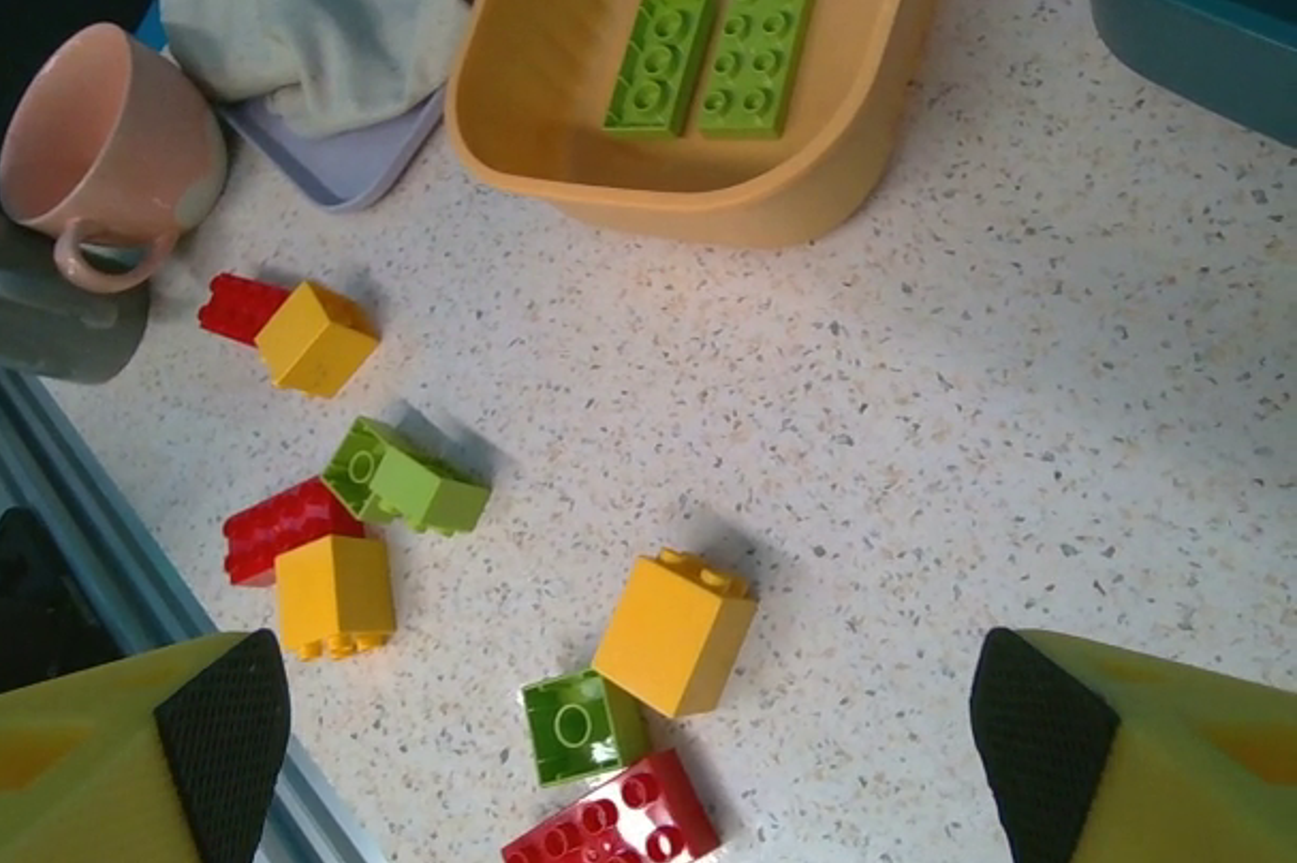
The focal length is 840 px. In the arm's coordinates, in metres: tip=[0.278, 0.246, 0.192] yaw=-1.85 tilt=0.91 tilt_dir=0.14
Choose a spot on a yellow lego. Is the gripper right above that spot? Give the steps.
Yellow lego: at (682, 620)
Going straight down, the gripper lands at: (916, 666)
Error right in the picture ≈ -0.060 m
Error up in the picture ≈ 0.014 m
Picture right, in the arm's axes = (cos(yaw), sin(yaw)) = (cos(-1.85), sin(-1.85)) = (-0.276, -0.961)
Picture up, in the arm's axes = (-sin(yaw), cos(yaw)) = (0.961, -0.276)
Move = error right × picture right + error up × picture up = -0.060 × (-0.276, -0.961) + 0.014 × (0.961, -0.276) = (0.030, 0.054) m
New position = tip + move = (0.278, 0.246) + (0.030, 0.054) = (0.308, 0.300) m
Distance to move = √(0.030² + 0.054²) = 0.062 m
Lined up (within 0.02 m)? 0.062 ≥ 0.02, so no
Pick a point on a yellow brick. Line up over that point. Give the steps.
Yellow brick: at (336, 599)
Going straight down, the gripper lands at: (916, 666)
Error right in the picture ≈ -0.204 m
Error up in the picture ≈ 0.027 m
Picture right, in the arm's axes = (cos(yaw), sin(yaw)) = (cos(-1.85), sin(-1.85)) = (-0.276, -0.961)
Picture up, in the arm's axes = (-sin(yaw), cos(yaw)) = (0.961, -0.276)
Move = error right × picture right + error up × picture up = -0.204 × (-0.276, -0.961) + 0.027 × (0.961, -0.276) = (0.082, 0.189) m
New position = tip + move = (0.278, 0.246) + (0.082, 0.189) = (0.360, 0.435) m
Distance to move = √(0.082² + 0.189²) = 0.206 m
Lined up before the move (within 0.02 m)? 0.206 ≥ 0.02, so no
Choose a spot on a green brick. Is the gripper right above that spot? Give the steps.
Green brick: at (757, 50)
Going straight down, the gripper lands at: (916, 666)
Error right in the picture ≈ -0.026 m
Error up in the picture ≈ 0.219 m
Picture right, in the arm's axes = (cos(yaw), sin(yaw)) = (cos(-1.85), sin(-1.85)) = (-0.276, -0.961)
Picture up, in the arm's axes = (-sin(yaw), cos(yaw)) = (0.961, -0.276)
Move = error right × picture right + error up × picture up = -0.026 × (-0.276, -0.961) + 0.219 × (0.961, -0.276) = (0.218, -0.035) m
New position = tip + move = (0.278, 0.246) + (0.218, -0.035) = (0.496, 0.211) m
Distance to move = √(0.218² + (-0.035)²) = 0.221 m
Lined up (within 0.02 m)? 0.221 ≥ 0.02, so no
